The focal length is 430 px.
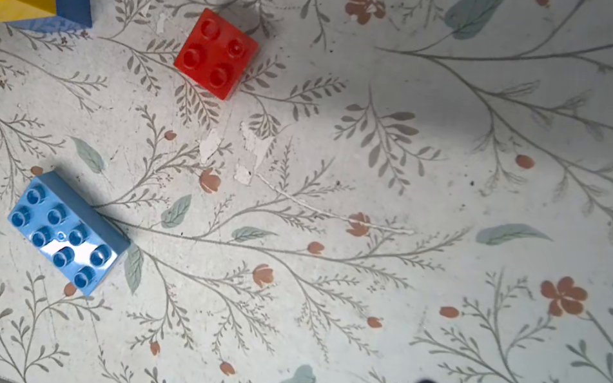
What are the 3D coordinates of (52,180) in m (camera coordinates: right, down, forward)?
(-0.145, -0.005, 0.223)

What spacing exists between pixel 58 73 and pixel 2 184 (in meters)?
0.075

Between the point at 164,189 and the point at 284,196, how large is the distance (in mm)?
67

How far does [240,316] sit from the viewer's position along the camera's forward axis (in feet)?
0.820

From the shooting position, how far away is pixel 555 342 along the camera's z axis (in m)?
0.256

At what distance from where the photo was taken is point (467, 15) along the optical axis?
0.228 meters

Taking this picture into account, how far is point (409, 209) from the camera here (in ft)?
0.797

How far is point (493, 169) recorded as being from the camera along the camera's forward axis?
241 mm

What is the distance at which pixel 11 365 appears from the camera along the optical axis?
251mm

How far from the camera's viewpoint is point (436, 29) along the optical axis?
0.748 feet

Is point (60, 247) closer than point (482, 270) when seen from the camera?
Yes

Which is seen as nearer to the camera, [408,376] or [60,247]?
[60,247]

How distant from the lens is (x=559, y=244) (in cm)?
24.8

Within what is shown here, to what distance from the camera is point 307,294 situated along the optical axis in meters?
0.249

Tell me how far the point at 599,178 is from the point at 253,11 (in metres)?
0.180

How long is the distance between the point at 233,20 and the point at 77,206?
13.0 cm

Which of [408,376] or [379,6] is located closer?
[379,6]

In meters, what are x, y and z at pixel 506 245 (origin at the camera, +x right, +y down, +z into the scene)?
(0.093, 0.024, 0.247)

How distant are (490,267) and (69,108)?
9.39 inches

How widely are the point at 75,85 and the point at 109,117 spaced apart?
0.089 ft

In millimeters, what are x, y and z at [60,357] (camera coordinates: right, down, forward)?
(-154, 99, 252)
